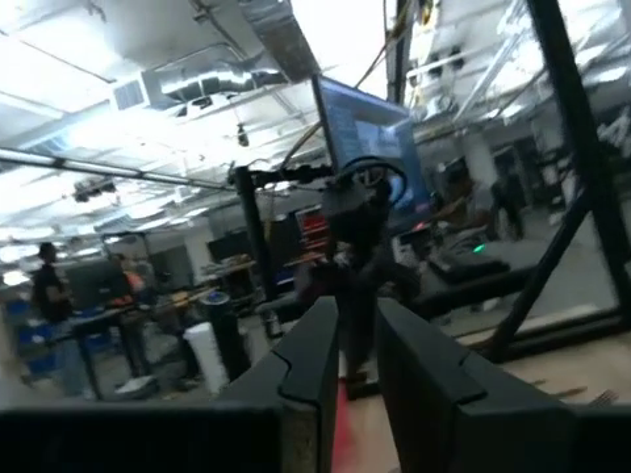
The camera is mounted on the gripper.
The camera sees the spot at pixel (116, 393) at a depth of 14.8 feet.
In the depth comparison of the spot at pixel (200, 21) and the spot at pixel (62, 149), the closer one is the spot at pixel (200, 21).
The spot at pixel (50, 154) appears at a camera distance of 14.0 feet.
distance from the spot at pixel (50, 154) to the spot at pixel (50, 209) is roughly 4.2 feet
